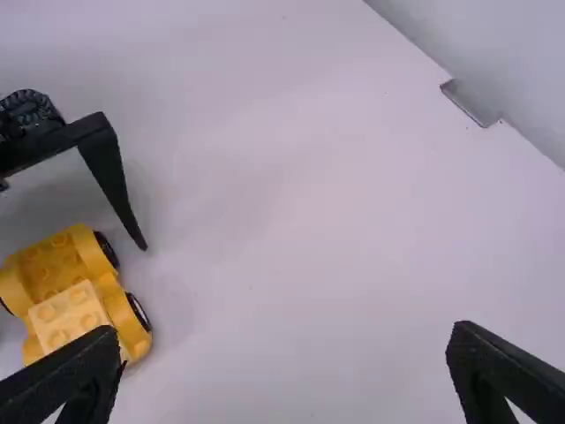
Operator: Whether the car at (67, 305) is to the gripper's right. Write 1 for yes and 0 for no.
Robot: 0
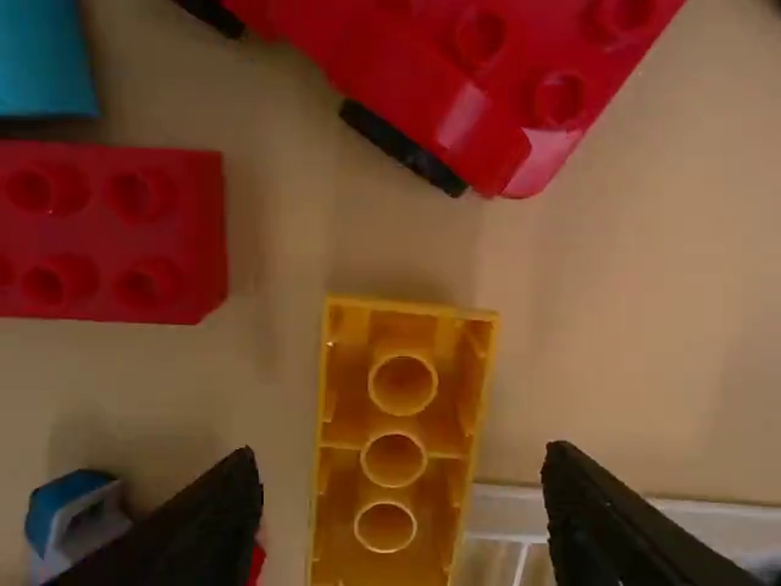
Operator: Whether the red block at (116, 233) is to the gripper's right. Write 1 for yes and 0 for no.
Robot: 0
